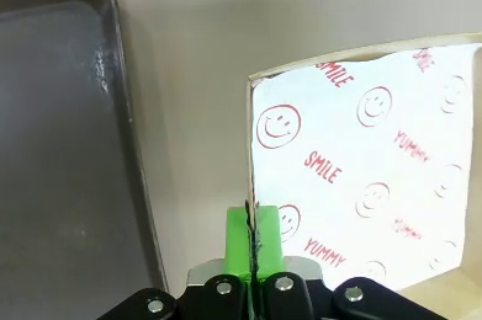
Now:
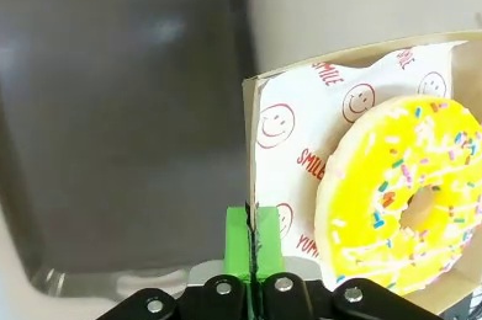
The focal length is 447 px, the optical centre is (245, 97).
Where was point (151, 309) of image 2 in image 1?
on the gripper
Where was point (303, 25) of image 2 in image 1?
[206, 121]
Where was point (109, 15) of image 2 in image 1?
out of view
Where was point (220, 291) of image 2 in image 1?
on the gripper
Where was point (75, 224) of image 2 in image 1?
out of view
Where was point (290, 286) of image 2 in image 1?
on the gripper
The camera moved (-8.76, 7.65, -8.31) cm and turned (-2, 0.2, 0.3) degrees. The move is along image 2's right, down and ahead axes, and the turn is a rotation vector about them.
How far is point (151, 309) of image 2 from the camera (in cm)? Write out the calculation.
Match in image 1: it moves with the camera, so can't triangulate
Estimated depth ≈ 9.4 cm
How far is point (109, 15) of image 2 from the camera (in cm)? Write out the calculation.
Match in image 1: out of view, so can't triangulate
Estimated depth ≈ 40.0 cm
